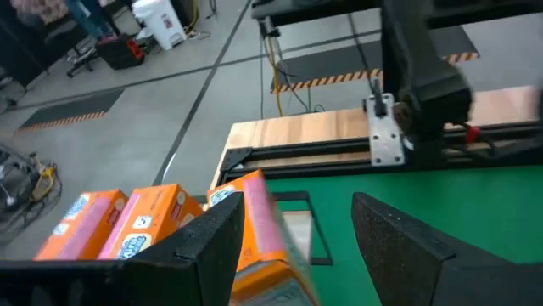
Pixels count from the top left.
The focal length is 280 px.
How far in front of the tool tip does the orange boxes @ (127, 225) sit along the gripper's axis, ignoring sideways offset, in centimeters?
6.6 cm

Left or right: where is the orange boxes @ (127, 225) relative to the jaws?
left

